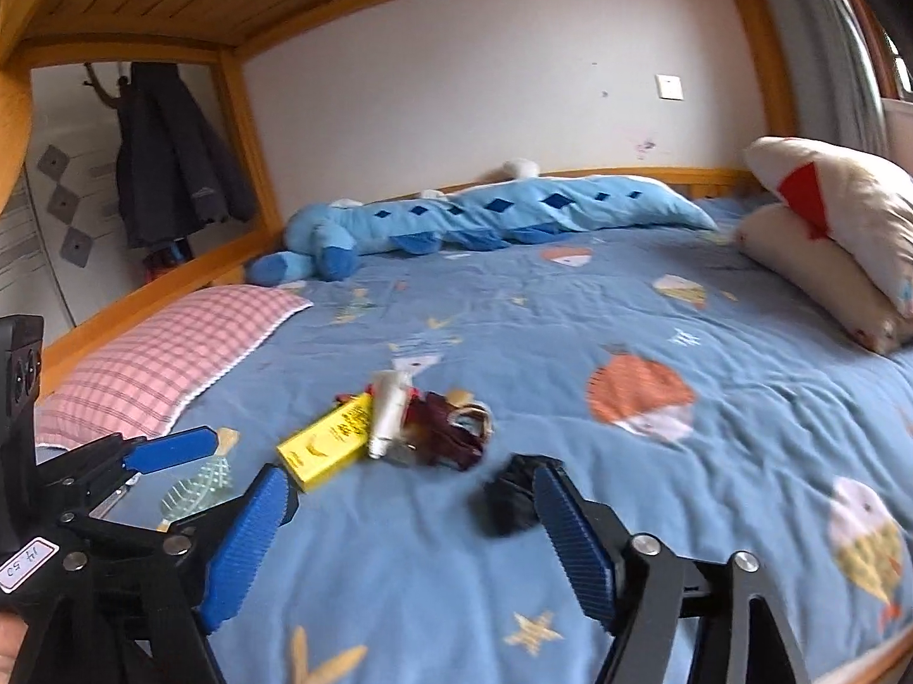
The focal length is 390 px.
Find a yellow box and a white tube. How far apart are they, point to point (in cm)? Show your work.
Yellow box: pixel (328, 444), depth ≈ 39.1 cm
White tube: pixel (388, 412), depth ≈ 39.7 cm
Gap across the image ≈ 7.0 cm
Depth gap = 39.7 − 39.1 = 0.6 cm
Total distance = √(gap across the image² + depth gap²) = √(7.0² + 0.6²) = 7.0 cm
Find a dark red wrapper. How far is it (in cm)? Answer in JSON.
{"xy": [442, 438], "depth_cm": 35.9}
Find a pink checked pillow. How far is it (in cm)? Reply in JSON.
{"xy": [170, 365], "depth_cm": 60.3}
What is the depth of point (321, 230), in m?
1.137
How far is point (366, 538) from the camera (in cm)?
32.2
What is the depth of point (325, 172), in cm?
129.8
